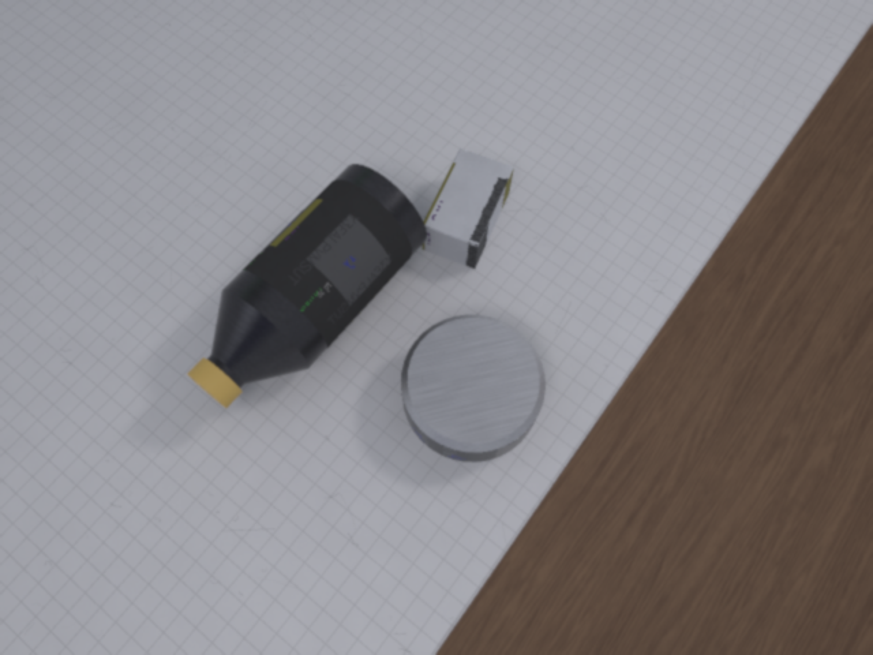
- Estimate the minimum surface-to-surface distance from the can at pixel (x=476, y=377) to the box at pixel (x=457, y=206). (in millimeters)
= 47
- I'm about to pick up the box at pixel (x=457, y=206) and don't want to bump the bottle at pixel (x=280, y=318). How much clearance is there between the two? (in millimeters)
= 4
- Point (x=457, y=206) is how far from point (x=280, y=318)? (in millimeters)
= 142
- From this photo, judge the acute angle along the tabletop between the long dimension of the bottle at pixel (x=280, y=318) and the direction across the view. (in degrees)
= 52
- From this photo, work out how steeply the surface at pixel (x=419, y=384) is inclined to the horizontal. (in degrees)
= 0
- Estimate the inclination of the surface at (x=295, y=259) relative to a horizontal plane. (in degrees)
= 2
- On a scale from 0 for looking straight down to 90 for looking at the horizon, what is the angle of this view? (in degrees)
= 23
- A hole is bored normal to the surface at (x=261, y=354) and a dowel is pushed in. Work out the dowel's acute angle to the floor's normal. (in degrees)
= 53
